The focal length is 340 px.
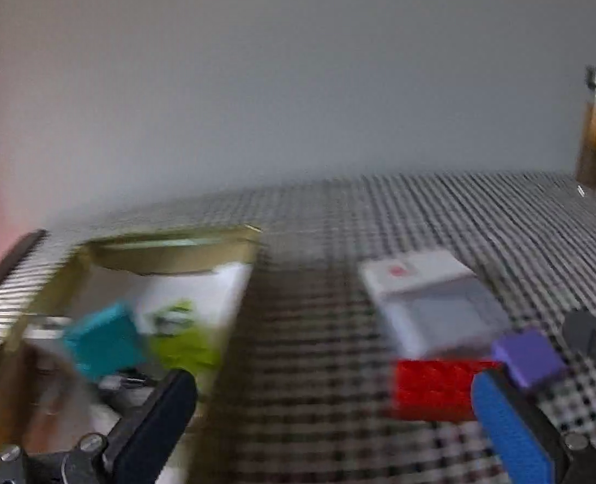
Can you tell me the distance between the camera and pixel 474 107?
16.67 inches

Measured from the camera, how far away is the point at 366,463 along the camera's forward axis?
0.14 meters

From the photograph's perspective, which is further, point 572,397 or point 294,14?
point 294,14

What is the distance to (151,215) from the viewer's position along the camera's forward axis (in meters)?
0.45

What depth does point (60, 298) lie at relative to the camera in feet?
0.80

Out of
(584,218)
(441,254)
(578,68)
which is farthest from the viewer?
(578,68)

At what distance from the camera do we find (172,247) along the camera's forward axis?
10.86 inches

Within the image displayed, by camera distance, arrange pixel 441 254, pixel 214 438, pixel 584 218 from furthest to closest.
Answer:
1. pixel 584 218
2. pixel 441 254
3. pixel 214 438

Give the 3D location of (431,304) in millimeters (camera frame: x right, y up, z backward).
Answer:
(89, -41, -209)

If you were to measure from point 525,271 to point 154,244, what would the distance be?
0.34 meters

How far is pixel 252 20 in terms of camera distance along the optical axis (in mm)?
372

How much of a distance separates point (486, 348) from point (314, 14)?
42.8cm

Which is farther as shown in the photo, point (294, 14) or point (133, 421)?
point (294, 14)

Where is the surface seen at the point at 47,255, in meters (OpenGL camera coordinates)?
(-0.376, -0.009, -0.394)

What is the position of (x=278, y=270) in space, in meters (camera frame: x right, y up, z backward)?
(-0.017, -0.025, -0.296)

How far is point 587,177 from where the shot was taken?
1.260 feet

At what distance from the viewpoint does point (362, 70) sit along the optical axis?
40.7 cm

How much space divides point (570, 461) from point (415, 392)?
0.11 m

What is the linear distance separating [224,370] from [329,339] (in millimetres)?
86

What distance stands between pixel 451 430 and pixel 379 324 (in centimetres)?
9.3

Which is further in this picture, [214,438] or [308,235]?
[308,235]

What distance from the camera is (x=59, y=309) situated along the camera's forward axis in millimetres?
238
